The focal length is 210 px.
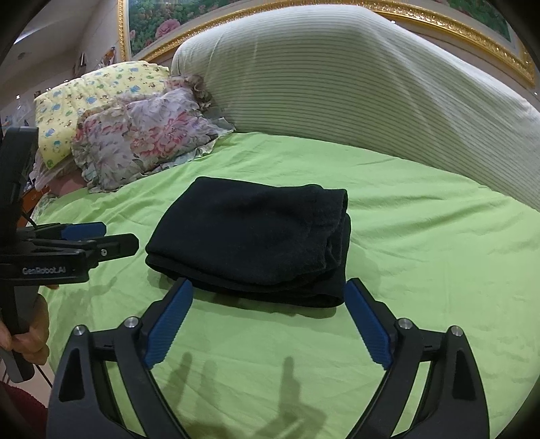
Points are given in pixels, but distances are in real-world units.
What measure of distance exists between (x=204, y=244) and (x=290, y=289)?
10.7 centimetres

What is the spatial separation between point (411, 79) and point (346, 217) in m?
0.354

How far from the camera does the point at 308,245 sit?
7.90 inches

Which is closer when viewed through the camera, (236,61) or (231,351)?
(231,351)

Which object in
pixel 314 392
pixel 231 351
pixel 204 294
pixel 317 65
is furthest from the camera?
pixel 317 65

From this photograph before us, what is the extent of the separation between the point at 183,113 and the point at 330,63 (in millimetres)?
403

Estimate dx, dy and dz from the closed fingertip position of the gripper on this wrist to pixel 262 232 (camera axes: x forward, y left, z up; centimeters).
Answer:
(9.6, 0.6, 2.7)

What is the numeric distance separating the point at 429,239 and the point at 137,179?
65.6 cm

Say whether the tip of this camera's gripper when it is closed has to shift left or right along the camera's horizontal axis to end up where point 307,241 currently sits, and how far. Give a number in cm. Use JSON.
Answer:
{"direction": "right", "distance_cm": 4.1}

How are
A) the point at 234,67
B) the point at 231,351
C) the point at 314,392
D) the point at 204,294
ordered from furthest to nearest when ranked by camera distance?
1. the point at 234,67
2. the point at 204,294
3. the point at 231,351
4. the point at 314,392

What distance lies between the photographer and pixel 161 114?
0.459 metres

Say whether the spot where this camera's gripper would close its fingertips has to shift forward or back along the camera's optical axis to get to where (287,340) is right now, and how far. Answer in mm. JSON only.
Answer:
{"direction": "forward", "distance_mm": 51}

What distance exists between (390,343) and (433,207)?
0.339m

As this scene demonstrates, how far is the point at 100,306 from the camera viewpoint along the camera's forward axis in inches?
8.33

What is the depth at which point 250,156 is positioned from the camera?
1.471 ft

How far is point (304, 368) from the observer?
157 mm

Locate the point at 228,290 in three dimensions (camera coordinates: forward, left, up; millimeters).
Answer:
(219, 42, -74)

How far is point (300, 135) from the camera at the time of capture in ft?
1.553

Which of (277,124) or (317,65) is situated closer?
(317,65)

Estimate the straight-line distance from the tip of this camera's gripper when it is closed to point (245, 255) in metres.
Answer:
0.088

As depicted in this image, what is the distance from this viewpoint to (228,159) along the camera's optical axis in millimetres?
456

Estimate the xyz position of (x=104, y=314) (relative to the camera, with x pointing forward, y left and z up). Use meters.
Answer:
(0.204, 0.229, -0.129)

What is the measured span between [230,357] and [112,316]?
0.597 feet

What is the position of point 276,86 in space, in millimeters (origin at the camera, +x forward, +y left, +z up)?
(414, -24, 330)

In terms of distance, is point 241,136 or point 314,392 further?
point 241,136

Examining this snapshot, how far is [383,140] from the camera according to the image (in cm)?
37.8

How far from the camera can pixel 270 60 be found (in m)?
0.372
